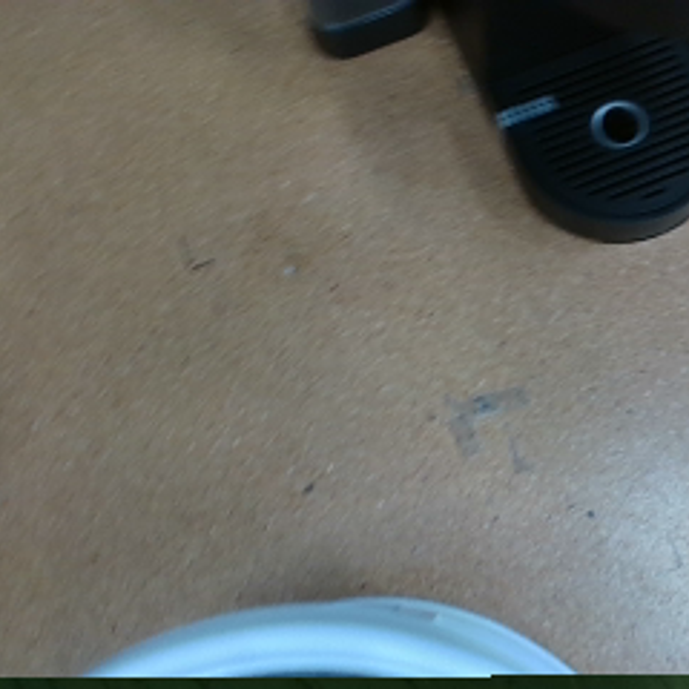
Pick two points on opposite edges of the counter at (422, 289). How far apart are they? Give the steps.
Actual span ≈ 33.1 cm
Endpoints: (422, 33), (422, 595)
Span in the image = 595 - 33 = 562 px
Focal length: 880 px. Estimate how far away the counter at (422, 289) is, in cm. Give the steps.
Depth = focal length * actual span / span in the image = 880 * 33.1 / 562 = 51.8 cm
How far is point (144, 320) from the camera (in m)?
0.505
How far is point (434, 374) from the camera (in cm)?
48.6
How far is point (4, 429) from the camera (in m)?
0.494
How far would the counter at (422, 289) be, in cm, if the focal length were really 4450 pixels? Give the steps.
Depth = focal length * actual span / span in the image = 4450 * 33.1 / 562 = 262.1 cm
